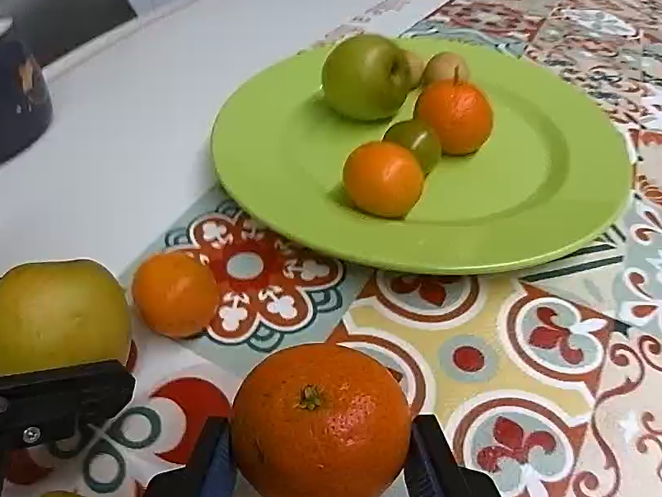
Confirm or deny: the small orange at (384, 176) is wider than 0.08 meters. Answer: Nope
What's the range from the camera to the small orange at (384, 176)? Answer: I'd estimate 0.201 meters.
